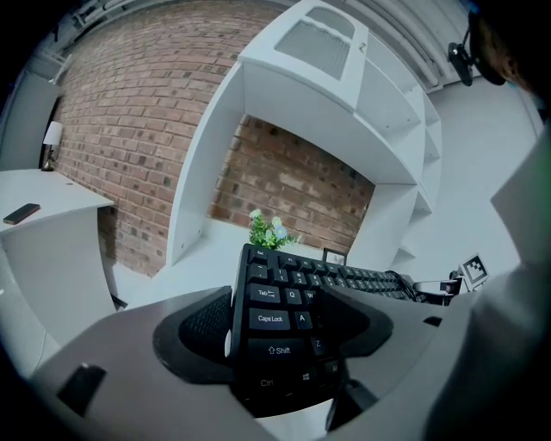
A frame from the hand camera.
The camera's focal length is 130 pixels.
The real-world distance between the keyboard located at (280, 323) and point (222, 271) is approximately 29.7 centimeters.
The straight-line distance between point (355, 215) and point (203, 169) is 75.9 centimeters.
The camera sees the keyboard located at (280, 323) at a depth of 7.8 centimeters.
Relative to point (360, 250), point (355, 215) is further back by 11.8 centimeters.
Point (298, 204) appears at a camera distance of 59.7 centimeters.
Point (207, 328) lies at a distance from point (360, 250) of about 68.1 centimeters.
